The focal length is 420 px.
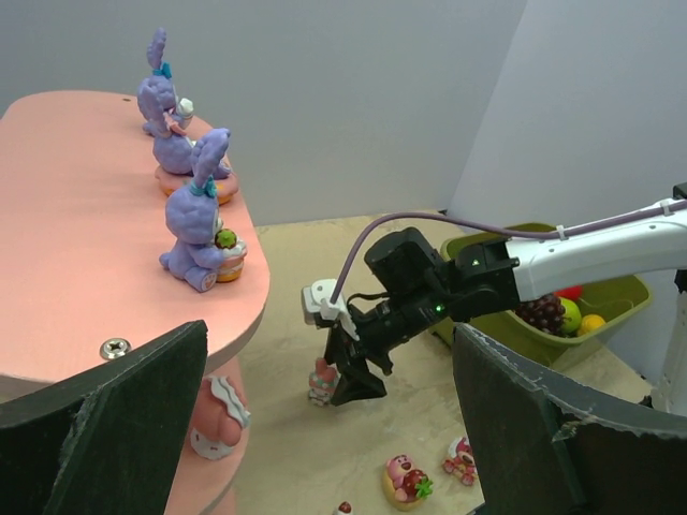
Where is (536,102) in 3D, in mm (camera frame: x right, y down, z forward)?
(446, -381, 996)

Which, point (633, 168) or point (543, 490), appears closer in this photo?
point (543, 490)

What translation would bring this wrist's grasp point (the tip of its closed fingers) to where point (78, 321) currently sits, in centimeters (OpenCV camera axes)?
(-12.5, 0.5, 5.5)

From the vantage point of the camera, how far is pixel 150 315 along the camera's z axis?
0.219 m

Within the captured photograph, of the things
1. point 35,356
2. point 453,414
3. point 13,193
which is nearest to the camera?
point 35,356

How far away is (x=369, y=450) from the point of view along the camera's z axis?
577 millimetres

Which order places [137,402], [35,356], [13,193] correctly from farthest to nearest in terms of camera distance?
[13,193] > [35,356] > [137,402]

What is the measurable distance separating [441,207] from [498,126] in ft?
0.934

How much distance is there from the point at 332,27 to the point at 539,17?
515 mm

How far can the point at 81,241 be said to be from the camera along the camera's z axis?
0.817ft

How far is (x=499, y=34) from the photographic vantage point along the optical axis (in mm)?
996

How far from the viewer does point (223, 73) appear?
745 millimetres

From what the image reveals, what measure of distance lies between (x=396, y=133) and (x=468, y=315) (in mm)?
664

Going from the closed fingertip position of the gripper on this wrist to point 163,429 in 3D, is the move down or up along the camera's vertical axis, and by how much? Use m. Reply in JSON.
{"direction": "down", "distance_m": 0.021}

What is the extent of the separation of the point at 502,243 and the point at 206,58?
0.588m

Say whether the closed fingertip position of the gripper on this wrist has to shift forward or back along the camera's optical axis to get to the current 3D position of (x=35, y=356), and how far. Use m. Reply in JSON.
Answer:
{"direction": "forward", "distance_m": 0.034}

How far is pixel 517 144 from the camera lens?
3.465 ft

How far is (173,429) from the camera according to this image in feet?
0.388

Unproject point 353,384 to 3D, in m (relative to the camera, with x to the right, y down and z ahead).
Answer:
(0.004, 0.156, 0.526)

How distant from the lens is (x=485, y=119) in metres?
1.132

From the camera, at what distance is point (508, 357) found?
0.107m

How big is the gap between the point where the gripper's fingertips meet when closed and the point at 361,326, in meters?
0.367

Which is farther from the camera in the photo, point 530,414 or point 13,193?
point 13,193

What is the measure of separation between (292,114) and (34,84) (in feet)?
1.403

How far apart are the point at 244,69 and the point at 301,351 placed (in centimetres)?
51.6

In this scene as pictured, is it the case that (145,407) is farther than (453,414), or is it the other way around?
(453,414)

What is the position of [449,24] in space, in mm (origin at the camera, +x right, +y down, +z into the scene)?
(217, -520, 910)
